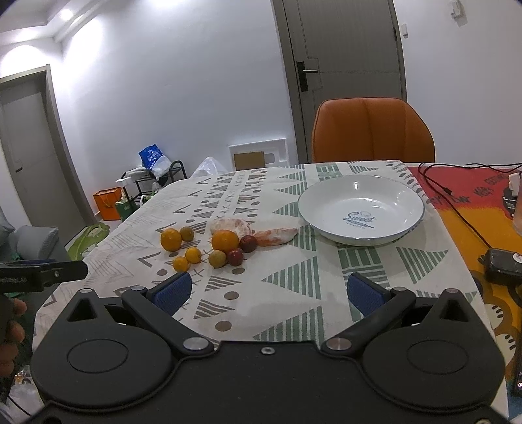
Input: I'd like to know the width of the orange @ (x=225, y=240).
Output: 4.1 cm
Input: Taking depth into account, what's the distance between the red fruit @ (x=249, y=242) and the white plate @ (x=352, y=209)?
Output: 18.7 cm
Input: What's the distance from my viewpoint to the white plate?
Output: 40.4 cm
